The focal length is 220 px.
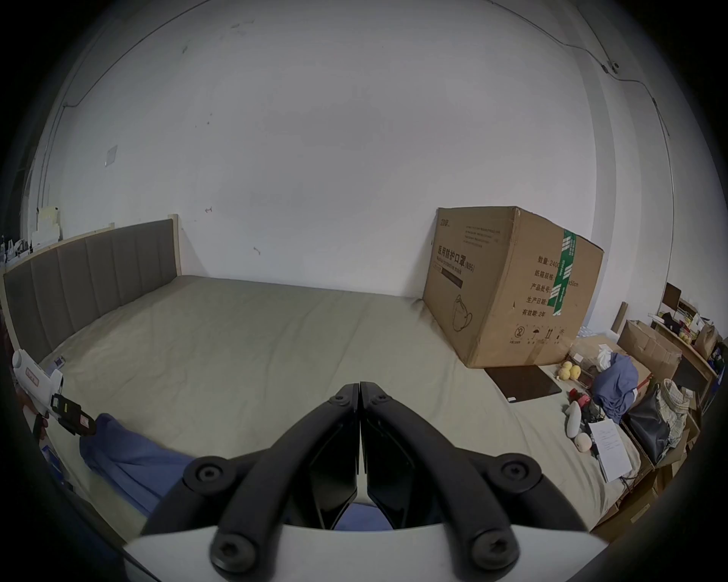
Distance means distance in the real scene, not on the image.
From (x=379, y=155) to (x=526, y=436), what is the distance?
120.1 cm

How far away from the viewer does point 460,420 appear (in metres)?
0.406

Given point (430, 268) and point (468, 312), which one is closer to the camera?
point (468, 312)

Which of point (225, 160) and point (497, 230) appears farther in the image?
point (225, 160)

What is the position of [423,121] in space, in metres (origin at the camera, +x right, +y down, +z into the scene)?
(0.301, -0.866, 0.846)

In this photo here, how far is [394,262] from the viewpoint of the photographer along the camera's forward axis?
3.623 feet

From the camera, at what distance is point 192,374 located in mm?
399

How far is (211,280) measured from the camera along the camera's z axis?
101.5 cm

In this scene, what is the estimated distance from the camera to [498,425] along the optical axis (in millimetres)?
381

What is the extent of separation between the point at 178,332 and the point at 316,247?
2.433 ft

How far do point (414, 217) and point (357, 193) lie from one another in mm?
309

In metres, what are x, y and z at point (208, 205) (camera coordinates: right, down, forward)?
(-0.876, -0.484, 0.947)

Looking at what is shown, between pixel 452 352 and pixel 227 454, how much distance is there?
0.694 metres

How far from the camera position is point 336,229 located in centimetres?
103.6

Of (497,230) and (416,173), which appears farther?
(416,173)

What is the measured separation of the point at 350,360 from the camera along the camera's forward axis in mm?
584

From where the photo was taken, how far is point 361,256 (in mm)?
1087

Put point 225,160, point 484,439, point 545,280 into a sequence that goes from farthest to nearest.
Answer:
point 225,160
point 545,280
point 484,439

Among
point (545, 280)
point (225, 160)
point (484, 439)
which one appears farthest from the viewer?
point (225, 160)

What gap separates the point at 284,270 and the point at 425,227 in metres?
0.775

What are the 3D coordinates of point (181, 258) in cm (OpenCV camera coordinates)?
(-114.9, -20.9, 103.0)

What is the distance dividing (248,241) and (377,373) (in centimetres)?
95.5

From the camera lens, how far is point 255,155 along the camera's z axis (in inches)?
34.61
